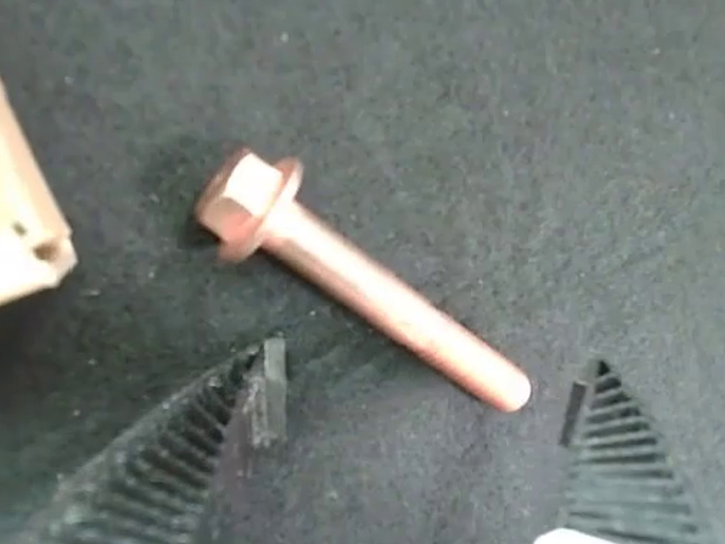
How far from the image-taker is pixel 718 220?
7.24 inches

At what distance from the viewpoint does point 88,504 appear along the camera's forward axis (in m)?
0.09

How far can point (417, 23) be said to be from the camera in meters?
0.15

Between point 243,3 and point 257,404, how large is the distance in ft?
0.28

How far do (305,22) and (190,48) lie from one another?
0.03 metres

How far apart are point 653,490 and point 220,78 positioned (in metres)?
0.11

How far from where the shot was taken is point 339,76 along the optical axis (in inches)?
5.77

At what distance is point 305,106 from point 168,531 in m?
0.09

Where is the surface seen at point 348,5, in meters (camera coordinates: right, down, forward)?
(-0.003, -0.060, 0.146)

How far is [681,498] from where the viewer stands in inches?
3.58

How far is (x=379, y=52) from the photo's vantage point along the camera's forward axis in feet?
0.49

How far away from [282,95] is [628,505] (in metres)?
0.10

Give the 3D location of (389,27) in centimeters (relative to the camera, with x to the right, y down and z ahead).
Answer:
(0.6, -5.6, 14.9)

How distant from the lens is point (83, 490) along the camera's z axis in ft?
0.28

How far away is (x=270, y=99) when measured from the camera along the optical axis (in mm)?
142

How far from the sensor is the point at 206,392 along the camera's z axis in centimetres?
11.0

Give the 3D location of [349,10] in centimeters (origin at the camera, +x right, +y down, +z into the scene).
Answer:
(-0.3, -5.8, 14.6)

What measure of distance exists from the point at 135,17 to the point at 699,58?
0.14 meters
